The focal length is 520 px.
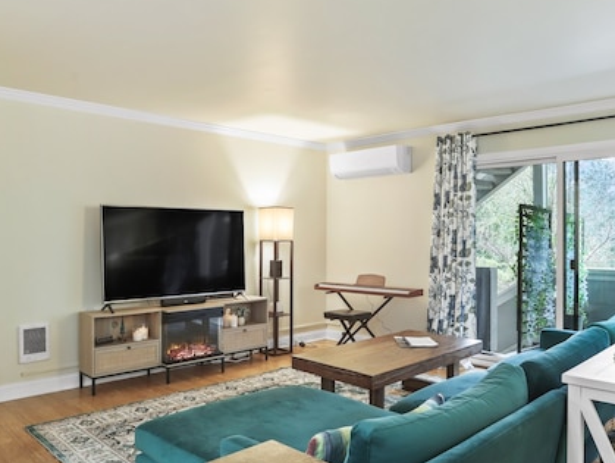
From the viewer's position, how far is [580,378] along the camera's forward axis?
1.98 metres

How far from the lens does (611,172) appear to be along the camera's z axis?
4282 mm

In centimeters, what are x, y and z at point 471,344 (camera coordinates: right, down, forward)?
(124, 85, 384)

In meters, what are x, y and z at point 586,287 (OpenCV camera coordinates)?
(2.45, 0.49, 4.43)

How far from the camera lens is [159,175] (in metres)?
5.03

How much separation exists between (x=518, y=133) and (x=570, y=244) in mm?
1145

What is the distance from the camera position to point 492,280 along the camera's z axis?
201 inches

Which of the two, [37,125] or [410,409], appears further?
[37,125]

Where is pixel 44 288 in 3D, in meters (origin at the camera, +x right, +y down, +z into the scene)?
(-2.15, 0.47, 4.38)

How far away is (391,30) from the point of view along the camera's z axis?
291 cm

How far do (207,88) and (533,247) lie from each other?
3.12 m

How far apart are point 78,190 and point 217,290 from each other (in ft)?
5.17

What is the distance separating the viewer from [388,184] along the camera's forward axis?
580cm

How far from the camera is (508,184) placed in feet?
16.3

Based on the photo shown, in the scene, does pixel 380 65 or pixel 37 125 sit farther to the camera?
pixel 37 125

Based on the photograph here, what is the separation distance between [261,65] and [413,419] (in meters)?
2.64

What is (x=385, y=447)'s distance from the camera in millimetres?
1479

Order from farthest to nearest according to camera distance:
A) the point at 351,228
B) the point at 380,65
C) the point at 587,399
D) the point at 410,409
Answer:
the point at 351,228 → the point at 380,65 → the point at 410,409 → the point at 587,399

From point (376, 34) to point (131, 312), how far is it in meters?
3.04

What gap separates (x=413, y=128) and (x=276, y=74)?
2265 millimetres

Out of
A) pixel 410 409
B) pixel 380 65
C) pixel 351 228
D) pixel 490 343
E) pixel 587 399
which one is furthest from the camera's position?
pixel 351 228

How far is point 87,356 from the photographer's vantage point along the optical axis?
438 centimetres
